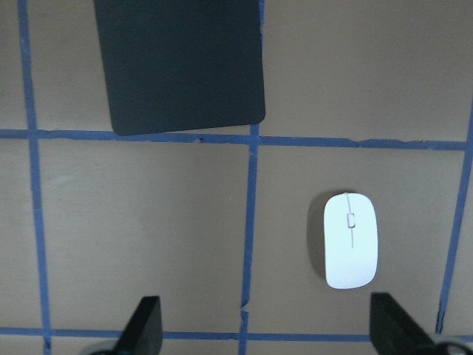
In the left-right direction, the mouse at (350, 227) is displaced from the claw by 0.108 m right.
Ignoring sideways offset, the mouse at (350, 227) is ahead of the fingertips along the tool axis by 0.208 m.
